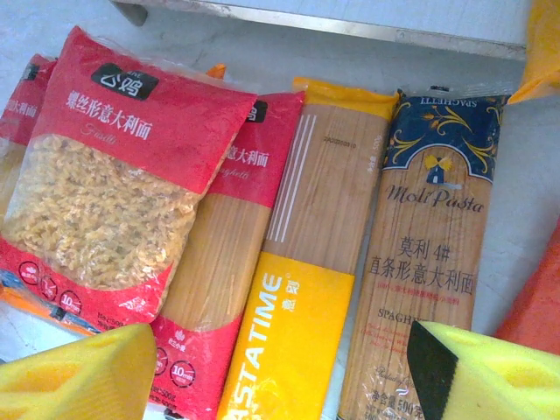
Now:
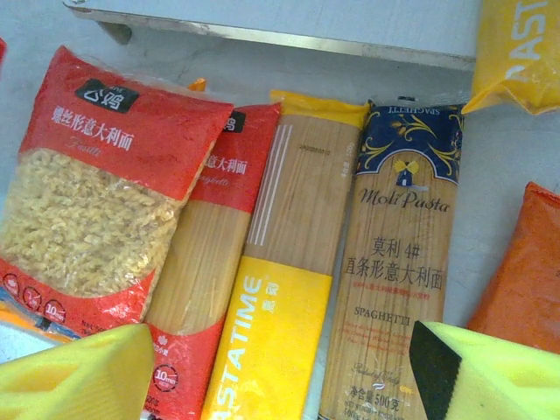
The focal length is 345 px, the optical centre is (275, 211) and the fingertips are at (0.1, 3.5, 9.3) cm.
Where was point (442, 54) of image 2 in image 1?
[484, 41]
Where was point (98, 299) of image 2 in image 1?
[114, 292]
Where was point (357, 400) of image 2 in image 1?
[379, 405]
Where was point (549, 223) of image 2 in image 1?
out of view
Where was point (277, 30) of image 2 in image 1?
[303, 12]
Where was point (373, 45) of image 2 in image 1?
[408, 30]
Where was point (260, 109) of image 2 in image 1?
[282, 98]
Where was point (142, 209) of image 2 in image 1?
[159, 201]
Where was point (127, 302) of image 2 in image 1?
[143, 296]
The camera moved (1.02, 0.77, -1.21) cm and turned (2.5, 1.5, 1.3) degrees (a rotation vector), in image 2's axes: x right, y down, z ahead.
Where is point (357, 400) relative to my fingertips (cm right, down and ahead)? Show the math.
Match in image 1: (379, 405)
Lens distortion: small
Corrected for the turn = (379, 405) rotated by (-2.5, -1.5, -1.3) degrees = (376, 421)
Parallax in y = 421 - 400 = 21 px
Pixels from centre = 421 - 211 = 210 px
Depth = (focal length * move down - pixels from centre * move ahead) / parallax = (345 * 0.77 - 210 * (-1.21)) / 21 = (265.65 - (-254.1)) / 21 = 519.75 / 21 = 24.8 cm
Right of the camera ~ 5.9 cm
Down from the camera ~ 13.8 cm
Offset = (right, down, depth) - fingertips = (5.9, 13.8, 24.8) - (0.1, 3.5, 9.3) = (5.8, 10.3, 15.5) cm
Is that point where the fingertips would close? no
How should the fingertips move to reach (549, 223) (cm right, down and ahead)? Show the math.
Match in image 1: out of view, so can't triangulate
Depth by eye ~ 23.7 cm
Right of the camera ~ 19.1 cm
Down from the camera ~ 0.9 cm
Offset = (right, down, depth) - fingertips = (19.1, 0.9, 23.7) - (0.1, 3.5, 9.3) = (19.0, -2.6, 14.4) cm
Is that point where the fingertips would close? no
